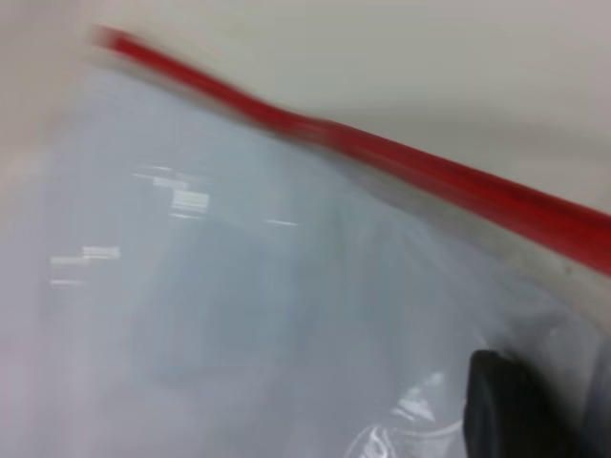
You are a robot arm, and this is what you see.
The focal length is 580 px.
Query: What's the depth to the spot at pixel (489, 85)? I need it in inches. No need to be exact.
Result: That's 8 inches.
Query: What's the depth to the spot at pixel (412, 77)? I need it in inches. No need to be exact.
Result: That's 9 inches.
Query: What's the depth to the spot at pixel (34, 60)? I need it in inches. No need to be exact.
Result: That's 13 inches.
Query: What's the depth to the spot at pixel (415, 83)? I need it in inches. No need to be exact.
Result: That's 9 inches.
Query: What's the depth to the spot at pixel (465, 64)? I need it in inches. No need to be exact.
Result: That's 9 inches.
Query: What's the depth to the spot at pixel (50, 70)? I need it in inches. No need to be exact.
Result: That's 12 inches.
